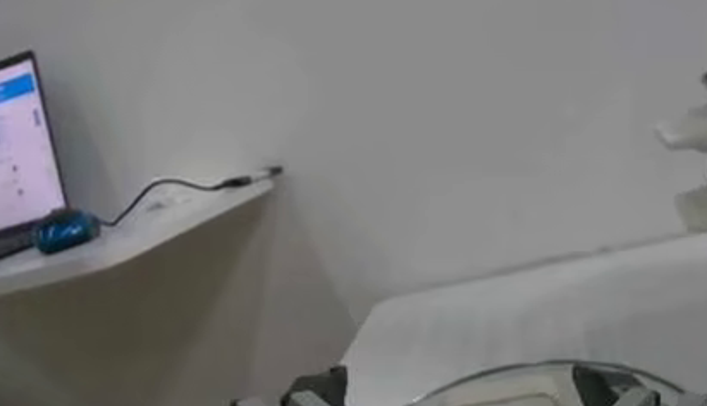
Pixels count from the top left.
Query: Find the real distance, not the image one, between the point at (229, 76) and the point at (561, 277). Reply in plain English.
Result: Straight-line distance, the point at (229, 76) to the point at (561, 277): 52.0 cm.
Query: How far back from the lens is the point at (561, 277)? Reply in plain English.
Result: Along the camera's viewing axis, the point at (561, 277) is 66.8 cm out.
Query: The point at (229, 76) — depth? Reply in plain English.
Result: In camera coordinates, the point at (229, 76) has a depth of 81.7 cm.
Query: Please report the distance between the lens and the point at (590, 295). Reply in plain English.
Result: The point at (590, 295) lies at roughly 59.4 cm from the camera.
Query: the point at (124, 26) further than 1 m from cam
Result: no
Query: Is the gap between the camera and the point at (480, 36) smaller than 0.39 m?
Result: no
